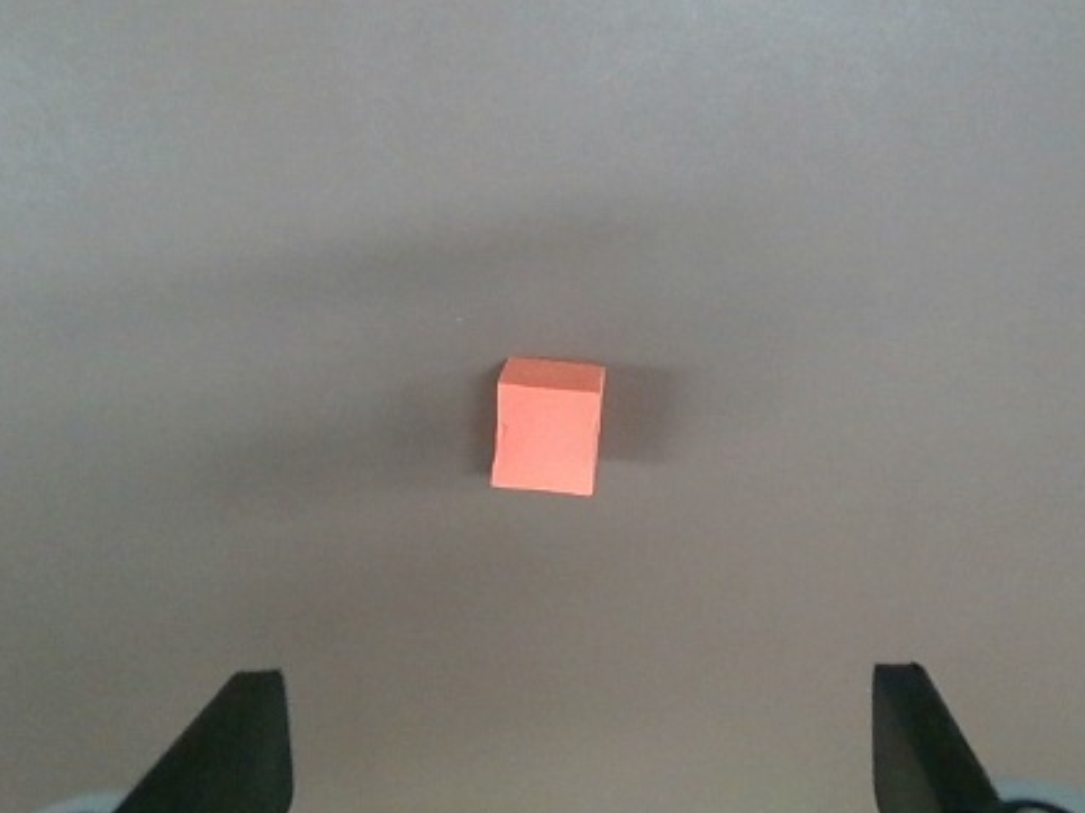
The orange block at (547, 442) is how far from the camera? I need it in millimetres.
571
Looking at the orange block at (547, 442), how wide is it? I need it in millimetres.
59
